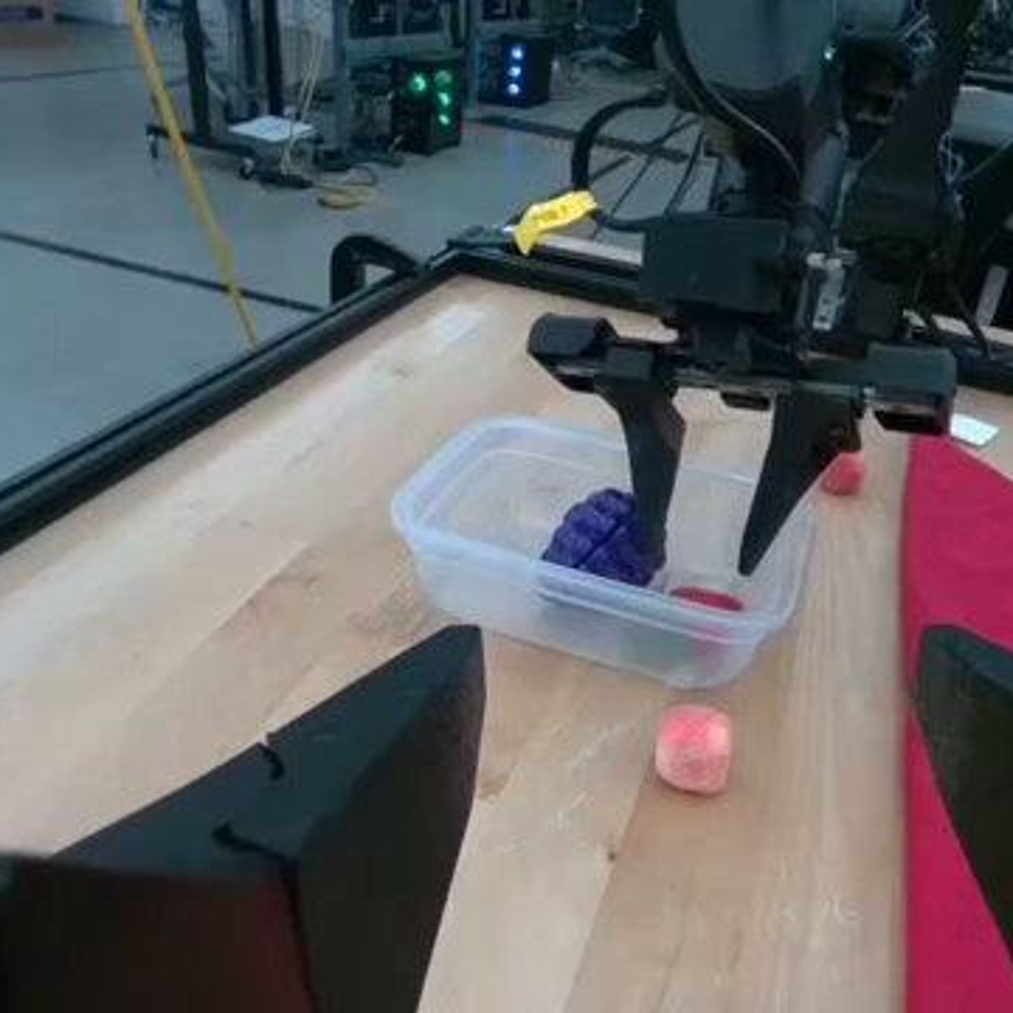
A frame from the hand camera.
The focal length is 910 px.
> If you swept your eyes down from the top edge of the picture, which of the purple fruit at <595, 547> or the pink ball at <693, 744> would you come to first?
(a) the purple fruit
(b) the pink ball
(a) the purple fruit
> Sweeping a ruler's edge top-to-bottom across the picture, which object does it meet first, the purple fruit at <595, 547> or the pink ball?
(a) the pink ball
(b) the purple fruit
(b) the purple fruit
